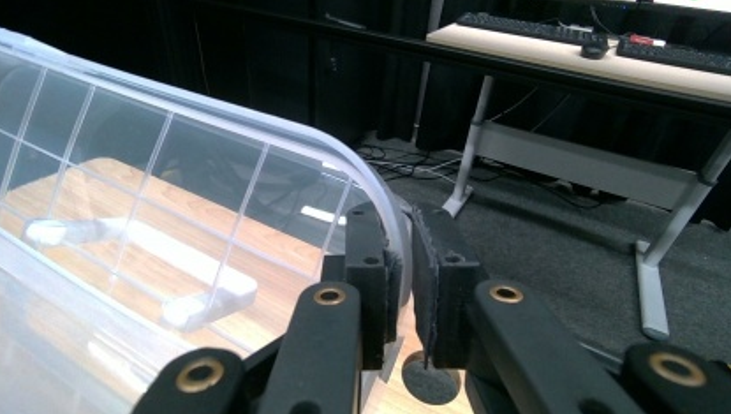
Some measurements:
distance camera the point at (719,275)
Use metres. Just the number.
1.46
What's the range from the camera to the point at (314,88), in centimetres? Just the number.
146
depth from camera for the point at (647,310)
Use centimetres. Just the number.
124
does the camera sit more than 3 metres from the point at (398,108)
no
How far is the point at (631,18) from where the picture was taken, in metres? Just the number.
1.26
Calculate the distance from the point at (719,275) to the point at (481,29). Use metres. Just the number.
1.32
